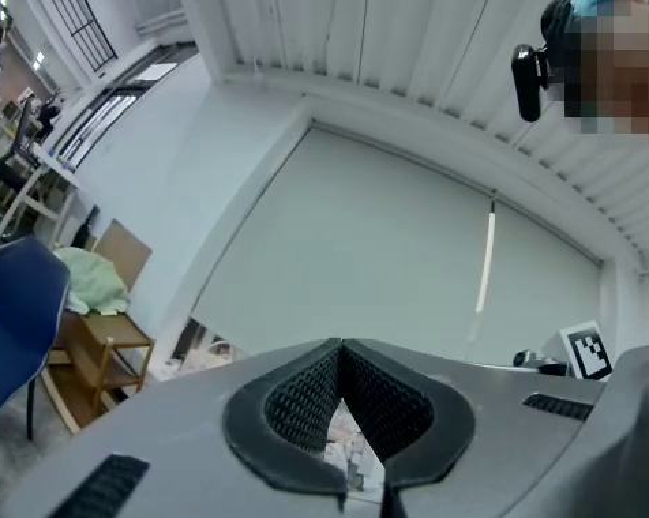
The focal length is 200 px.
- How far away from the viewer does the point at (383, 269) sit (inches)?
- 50.2 inches
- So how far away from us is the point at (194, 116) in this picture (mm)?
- 1492 millimetres
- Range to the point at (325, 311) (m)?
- 1.222 metres
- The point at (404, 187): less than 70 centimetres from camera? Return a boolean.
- False
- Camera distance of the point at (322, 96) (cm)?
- 143.8 centimetres
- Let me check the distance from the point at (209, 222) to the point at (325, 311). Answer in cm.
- 88.3 centimetres
